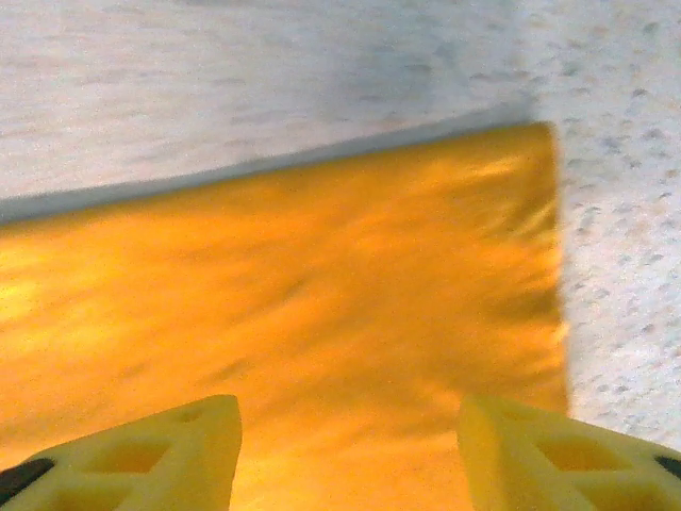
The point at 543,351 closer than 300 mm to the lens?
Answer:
yes
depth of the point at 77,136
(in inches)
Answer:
Roughly 5.1 in from the viewpoint.
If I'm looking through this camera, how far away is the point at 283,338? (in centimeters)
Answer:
I'd say 14.9 cm.
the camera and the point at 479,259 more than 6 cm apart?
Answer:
yes
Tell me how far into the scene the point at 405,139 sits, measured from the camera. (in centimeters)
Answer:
Approximately 12.1 cm.
